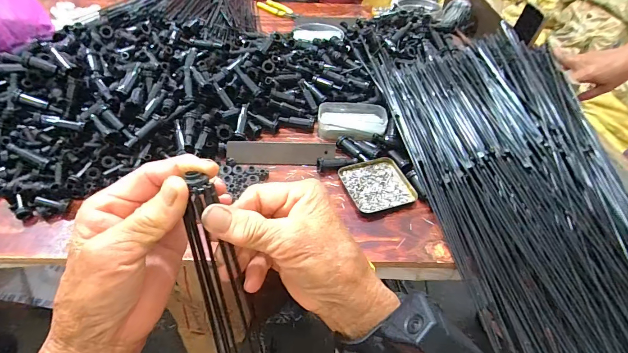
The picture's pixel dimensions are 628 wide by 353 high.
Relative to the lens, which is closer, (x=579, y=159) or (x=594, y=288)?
(x=594, y=288)

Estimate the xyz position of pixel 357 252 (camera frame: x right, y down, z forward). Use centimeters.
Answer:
(2.9, 5.1, 22.0)

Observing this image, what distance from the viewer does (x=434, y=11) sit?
952mm

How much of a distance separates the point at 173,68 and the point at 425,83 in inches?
17.62

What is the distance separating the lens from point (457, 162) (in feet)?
1.593

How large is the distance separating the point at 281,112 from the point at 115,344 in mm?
456

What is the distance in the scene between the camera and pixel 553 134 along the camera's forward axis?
47.1cm

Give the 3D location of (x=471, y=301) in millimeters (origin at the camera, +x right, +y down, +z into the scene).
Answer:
(195, 155, 409)

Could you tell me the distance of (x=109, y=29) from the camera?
689 millimetres

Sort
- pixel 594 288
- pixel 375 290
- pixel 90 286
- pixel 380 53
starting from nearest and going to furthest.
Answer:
pixel 90 286
pixel 375 290
pixel 594 288
pixel 380 53

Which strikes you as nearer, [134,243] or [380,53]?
[134,243]

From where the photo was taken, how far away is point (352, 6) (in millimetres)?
1009

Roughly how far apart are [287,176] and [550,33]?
1.654 m

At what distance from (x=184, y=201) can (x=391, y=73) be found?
50.5 cm

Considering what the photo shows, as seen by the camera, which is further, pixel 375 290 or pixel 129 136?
pixel 129 136

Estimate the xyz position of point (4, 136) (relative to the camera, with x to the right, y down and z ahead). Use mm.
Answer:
(-461, -60, 493)

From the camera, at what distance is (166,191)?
20.2 cm

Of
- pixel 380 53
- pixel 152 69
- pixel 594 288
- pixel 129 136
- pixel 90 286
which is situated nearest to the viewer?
pixel 90 286

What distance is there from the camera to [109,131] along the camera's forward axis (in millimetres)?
499

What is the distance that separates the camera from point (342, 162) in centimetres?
53.1

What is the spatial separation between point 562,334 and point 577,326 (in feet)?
0.057

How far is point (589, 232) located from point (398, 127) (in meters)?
0.291

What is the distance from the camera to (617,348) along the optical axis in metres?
0.340
